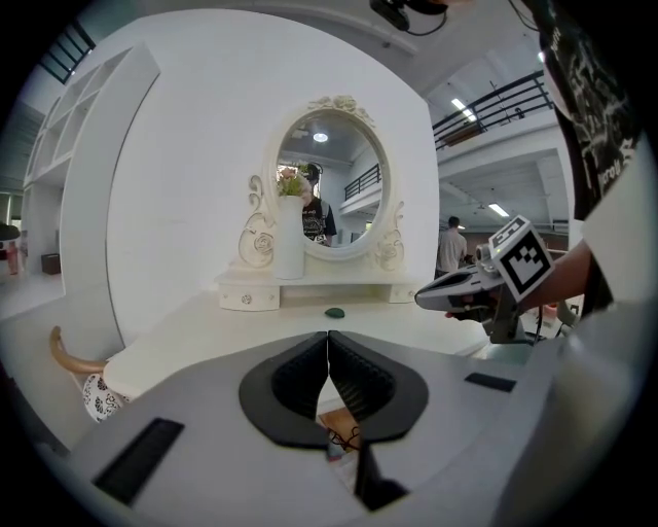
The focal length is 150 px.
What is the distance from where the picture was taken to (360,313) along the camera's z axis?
452 mm

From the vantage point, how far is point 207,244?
45.4 centimetres

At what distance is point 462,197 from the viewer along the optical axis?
3.18 m

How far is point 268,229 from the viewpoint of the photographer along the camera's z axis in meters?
0.49

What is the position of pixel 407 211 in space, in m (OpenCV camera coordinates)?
(0.367, -0.220, 0.656)

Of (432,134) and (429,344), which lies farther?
(432,134)

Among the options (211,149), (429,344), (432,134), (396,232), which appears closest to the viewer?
(429,344)

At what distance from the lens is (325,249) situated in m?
0.55

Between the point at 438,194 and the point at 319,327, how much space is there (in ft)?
3.12

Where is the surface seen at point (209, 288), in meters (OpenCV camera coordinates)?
(-0.423, 0.106, 0.469)

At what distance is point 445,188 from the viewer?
2.97m

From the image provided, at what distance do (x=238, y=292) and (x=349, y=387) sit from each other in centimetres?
39.3

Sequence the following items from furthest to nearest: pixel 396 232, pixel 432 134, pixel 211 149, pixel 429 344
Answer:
pixel 432 134 → pixel 396 232 → pixel 211 149 → pixel 429 344

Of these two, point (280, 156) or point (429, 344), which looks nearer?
point (429, 344)

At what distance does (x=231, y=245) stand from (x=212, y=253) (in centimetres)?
8.0

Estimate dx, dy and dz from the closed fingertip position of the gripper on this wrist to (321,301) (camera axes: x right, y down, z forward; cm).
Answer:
(-3.2, 9.3, 41.8)

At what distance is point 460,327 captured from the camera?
35.0 cm

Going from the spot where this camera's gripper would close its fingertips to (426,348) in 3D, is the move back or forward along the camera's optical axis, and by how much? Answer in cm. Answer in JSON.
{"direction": "forward", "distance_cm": 16.8}

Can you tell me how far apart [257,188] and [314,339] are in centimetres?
52.1

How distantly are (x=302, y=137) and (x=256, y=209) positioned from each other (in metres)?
0.34

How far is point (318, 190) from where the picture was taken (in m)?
0.56

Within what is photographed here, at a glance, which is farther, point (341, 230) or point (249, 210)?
point (341, 230)

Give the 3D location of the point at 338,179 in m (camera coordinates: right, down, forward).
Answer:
(0.042, -0.319, 0.582)

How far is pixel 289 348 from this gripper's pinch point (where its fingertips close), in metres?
0.04

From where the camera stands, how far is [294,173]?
1.267ft

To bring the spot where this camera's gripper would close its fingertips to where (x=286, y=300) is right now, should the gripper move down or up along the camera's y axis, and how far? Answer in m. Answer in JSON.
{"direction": "down", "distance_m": 0.085}

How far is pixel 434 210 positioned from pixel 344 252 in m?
0.61
